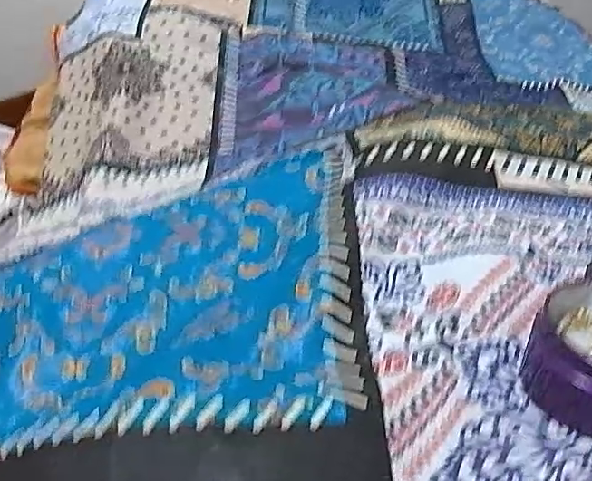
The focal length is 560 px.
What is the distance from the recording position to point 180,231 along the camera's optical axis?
0.947ft

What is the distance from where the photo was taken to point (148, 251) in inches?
10.97

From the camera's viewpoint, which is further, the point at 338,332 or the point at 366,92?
the point at 366,92

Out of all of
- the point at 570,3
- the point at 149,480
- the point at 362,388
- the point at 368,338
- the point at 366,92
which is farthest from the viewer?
the point at 570,3

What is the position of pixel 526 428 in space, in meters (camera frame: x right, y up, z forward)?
(0.080, -0.066, 0.175)

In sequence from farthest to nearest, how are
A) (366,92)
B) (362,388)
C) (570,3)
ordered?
(570,3)
(366,92)
(362,388)

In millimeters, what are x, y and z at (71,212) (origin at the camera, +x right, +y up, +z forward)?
(-208, 35, 483)

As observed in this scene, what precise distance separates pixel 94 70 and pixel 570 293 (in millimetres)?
567

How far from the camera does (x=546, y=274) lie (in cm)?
24.4

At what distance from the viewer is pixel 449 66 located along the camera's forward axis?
25.82 inches

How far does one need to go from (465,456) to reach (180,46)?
22.35 inches

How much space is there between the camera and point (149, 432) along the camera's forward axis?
0.18 m

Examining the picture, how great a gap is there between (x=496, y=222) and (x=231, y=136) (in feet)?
1.07

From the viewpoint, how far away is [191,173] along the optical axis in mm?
495

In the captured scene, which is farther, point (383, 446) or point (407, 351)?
point (407, 351)

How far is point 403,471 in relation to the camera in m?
0.17

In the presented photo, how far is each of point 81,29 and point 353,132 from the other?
0.42 metres

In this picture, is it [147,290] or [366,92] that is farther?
[366,92]

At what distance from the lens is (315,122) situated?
471 millimetres

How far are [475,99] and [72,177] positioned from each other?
43.6 centimetres

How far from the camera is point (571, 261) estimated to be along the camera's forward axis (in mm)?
256

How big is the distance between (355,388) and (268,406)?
3.4 centimetres

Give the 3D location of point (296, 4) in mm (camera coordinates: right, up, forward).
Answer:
(-18, 324, 725)
